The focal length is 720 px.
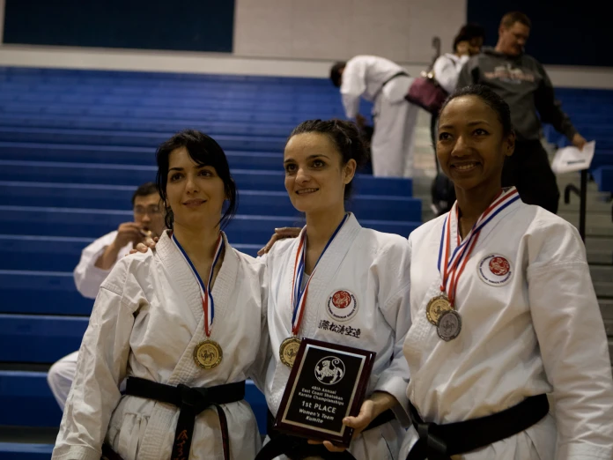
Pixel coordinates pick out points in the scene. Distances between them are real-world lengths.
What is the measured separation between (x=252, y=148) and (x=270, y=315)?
4668mm

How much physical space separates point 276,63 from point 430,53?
84.6 inches

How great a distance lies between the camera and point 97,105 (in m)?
8.55

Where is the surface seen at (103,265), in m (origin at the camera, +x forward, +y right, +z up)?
(3.25, -0.93, -0.16)

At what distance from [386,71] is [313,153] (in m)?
4.27

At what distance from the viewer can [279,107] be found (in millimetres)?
8636

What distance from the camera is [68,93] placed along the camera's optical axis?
8.98 meters

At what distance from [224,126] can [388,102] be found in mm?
2112

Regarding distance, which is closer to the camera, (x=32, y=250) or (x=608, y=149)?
(x=32, y=250)

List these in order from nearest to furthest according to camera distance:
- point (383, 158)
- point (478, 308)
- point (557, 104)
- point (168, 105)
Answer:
point (478, 308), point (557, 104), point (383, 158), point (168, 105)

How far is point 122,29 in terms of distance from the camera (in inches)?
397

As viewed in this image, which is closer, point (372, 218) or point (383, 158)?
point (372, 218)

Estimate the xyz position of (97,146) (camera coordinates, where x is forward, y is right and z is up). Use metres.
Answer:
(6.56, -1.92, 0.77)

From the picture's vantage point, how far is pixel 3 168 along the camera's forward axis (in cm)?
569

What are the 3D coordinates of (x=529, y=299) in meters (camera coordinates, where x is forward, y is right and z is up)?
(1.65, 0.51, -0.16)

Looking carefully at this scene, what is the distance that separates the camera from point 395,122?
6.00 metres

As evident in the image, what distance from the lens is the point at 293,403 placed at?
1759mm

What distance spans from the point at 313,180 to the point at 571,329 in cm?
79

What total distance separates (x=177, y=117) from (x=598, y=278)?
509 cm

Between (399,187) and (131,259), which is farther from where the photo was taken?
(399,187)

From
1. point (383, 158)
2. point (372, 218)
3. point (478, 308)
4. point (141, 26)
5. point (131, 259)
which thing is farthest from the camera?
point (141, 26)

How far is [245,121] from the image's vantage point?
8.00 metres

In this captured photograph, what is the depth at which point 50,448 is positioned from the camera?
2.97 m
